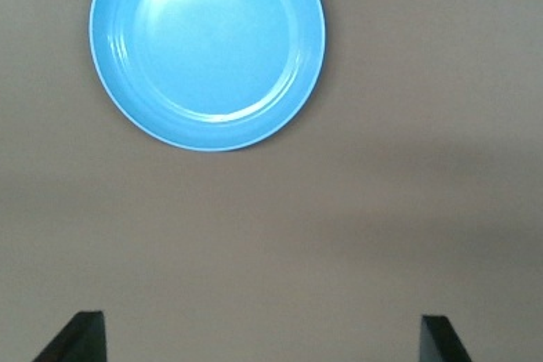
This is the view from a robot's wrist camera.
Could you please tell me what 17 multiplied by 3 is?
It is 51.
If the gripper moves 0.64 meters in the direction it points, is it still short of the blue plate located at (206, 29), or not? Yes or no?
No
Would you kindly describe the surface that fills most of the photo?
It is a plain, smooth-looking greyish-beige surface with some soft shadows.
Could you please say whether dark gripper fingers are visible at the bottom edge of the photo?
Yes, two dark gripper fingers are visible at the bottom edge.
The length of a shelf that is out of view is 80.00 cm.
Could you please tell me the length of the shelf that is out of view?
80.00 cm
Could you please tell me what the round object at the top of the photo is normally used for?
It is a plate, which is normally used for serving or holding food.
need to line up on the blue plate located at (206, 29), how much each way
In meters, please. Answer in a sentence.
Adjust 0.071 meters to the left and 0.115 meters up.
